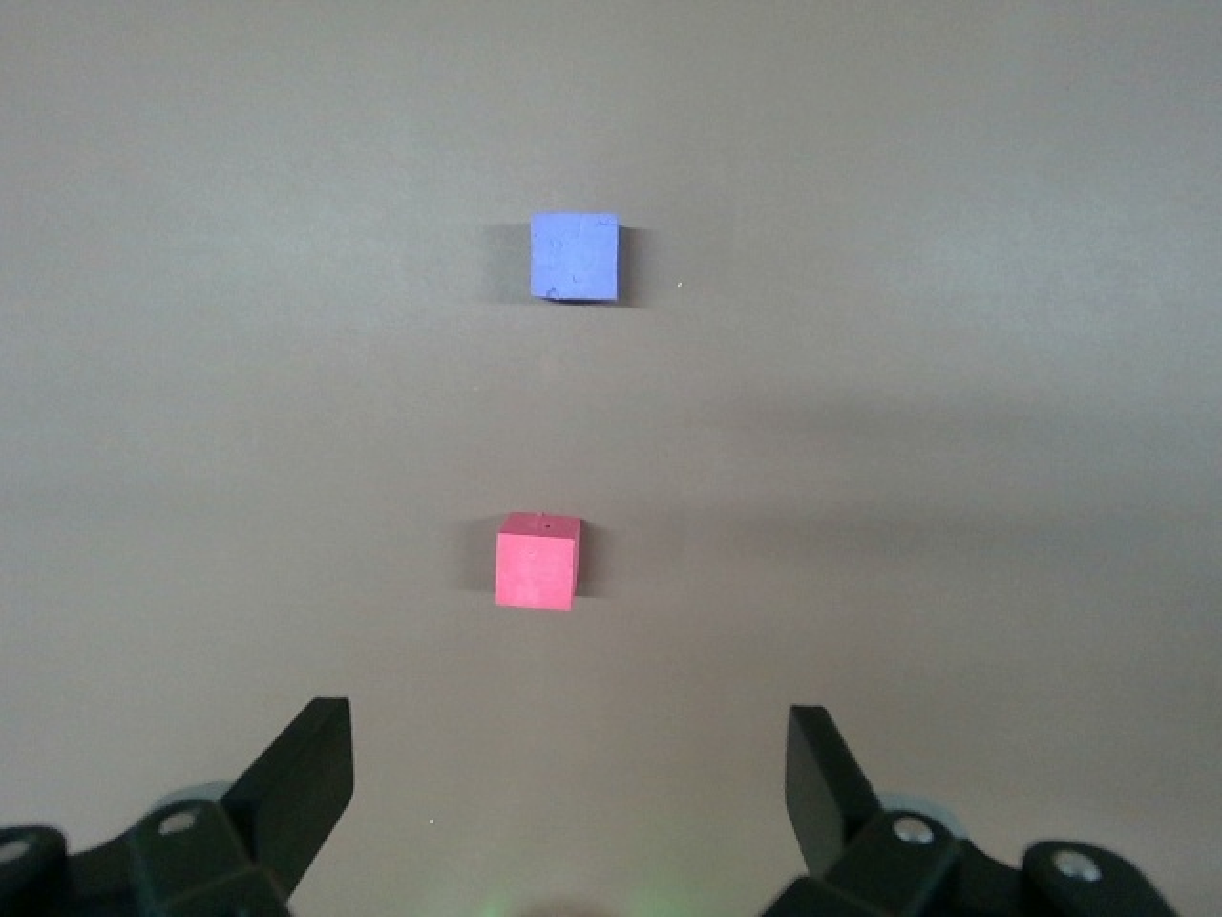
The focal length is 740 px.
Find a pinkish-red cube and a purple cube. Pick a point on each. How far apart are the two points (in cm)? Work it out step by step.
Pinkish-red cube: pixel (537, 562), depth ≈ 57.3 cm
Purple cube: pixel (577, 258), depth ≈ 52.6 cm
Offset in the image plane ≈ 22.4 cm
Depth offset = 57.3 - 52.6 = 4.7 cm
Straight-line distance = √(offset in the image plane² + depth offset²) = √(22.4² + 4.7²) = 22.9 cm
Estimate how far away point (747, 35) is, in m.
0.548
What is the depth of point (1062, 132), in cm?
55.7
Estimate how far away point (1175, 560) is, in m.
0.622
